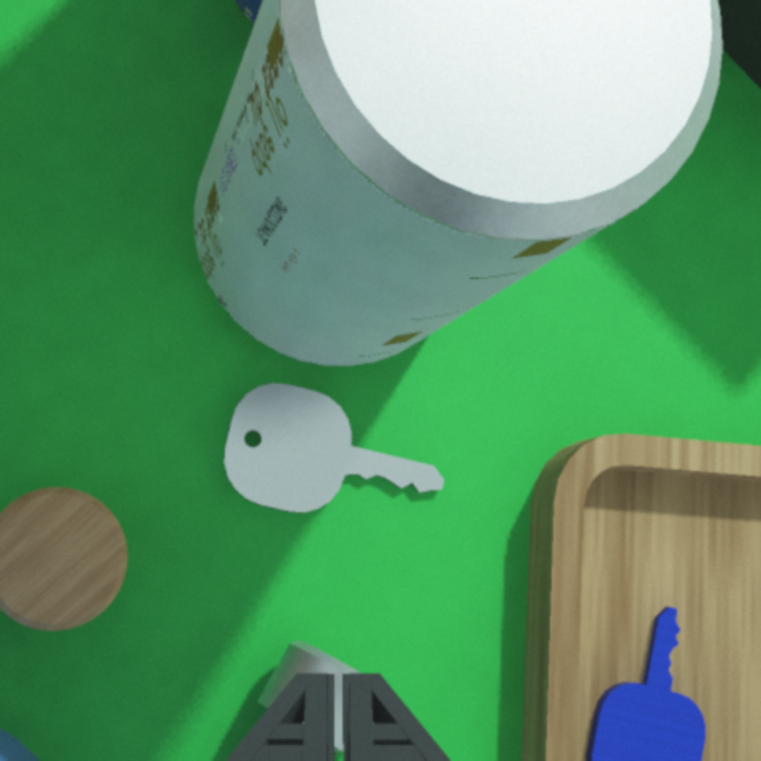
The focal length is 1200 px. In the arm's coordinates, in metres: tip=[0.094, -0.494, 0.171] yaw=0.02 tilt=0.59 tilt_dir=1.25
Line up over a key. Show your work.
Key: pixel (305, 452)
Going straight down, the gripper lands at: (240, 638)
Offset right in the image ≈ 0.015 m
Offset up in the image ≈ 0.041 m
Image right, in the arm's axes = (cos(yaw), sin(yaw)) = (cos(0.02), sin(0.02)) = (1.000, 0.020)
Image up, in the arm's axes = (-sin(yaw), cos(yaw)) = (-0.020, 1.000)
Move = offset right × image right + offset up × image up = 0.015 × (1.000, 0.020) + 0.041 × (-0.020, 1.000) = (0.014, 0.041) m
Goal = tip + move = (0.094, -0.494) + (0.014, 0.041) = (0.108, -0.453) m
Distance to move = √(0.014² + 0.041²) = 0.043 m
Lined up before moving (within 0.02 m)? 0.043 ≥ 0.02, so no
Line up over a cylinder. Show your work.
Cylinder: pixel (54, 558)
Going straight down, the gripper lands at: (240, 638)
Offset right in the image ≈ -0.040 m
Offset up in the image ≈ 0.018 m
Image right, in the arm's axes = (cos(yaw), sin(yaw)) = (cos(0.02), sin(0.02)) = (1.000, 0.020)
Image up, in the arm's axes = (-sin(yaw), cos(yaw)) = (-0.020, 1.000)
Move = offset right × image right + offset up × image up = -0.040 × (1.000, 0.020) + 0.018 × (-0.020, 1.000) = (-0.040, 0.017) m
Goal = tip + move = (0.094, -0.494) + (-0.040, 0.017) = (0.054, -0.477) m
Distance to move = √((-0.040)² + 0.017²) = 0.043 m
Lined up before moving (within 0.02 m)? 0.043 ≥ 0.02, so no
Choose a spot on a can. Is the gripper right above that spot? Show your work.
Can: pixel (436, 156)
Going straight down, the gripper lands at: (240, 638)
Offset right in the image ≈ 0.008 m
Offset up in the image ≈ 0.071 m
Image right, in the arm's axes = (cos(yaw), sin(yaw)) = (cos(0.02), sin(0.02)) = (1.000, 0.020)
Image up, in the arm's axes = (-sin(yaw), cos(yaw)) = (-0.020, 1.000)
Move = offset right × image right + offset up × image up = 0.008 × (1.000, 0.020) + 0.071 × (-0.020, 1.000) = (0.007, 0.071) m
Goal = tip + move = (0.094, -0.494) + (0.007, 0.071) = (0.101, -0.423) m
Distance to move = √(0.007² + 0.071²) = 0.071 m
Lined up (within 0.02 m)? 0.071 ≥ 0.02, so no
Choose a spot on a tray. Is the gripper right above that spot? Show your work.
Tray: pixel (731, 585)
Going straight down, the gripper lands at: (240, 638)
Offset right in the image ≈ 0.119 m
Offset up in the image ≈ 0.011 m
Image right, in the arm's axes = (cos(yaw), sin(yaw)) = (cos(0.02), sin(0.02)) = (1.000, 0.020)
Image up, in the arm's axes = (-sin(yaw), cos(yaw)) = (-0.020, 1.000)
Move = offset right × image right + offset up × image up = 0.119 × (1.000, 0.020) + 0.011 × (-0.020, 1.000) = (0.119, 0.013) m
Goal = tip + move = (0.094, -0.494) + (0.119, 0.013) = (0.213, -0.481) m
Distance to move = √(0.119² + 0.013²) = 0.120 m
Lined up (within 0.02 m)? 0.120 ≥ 0.02, so no
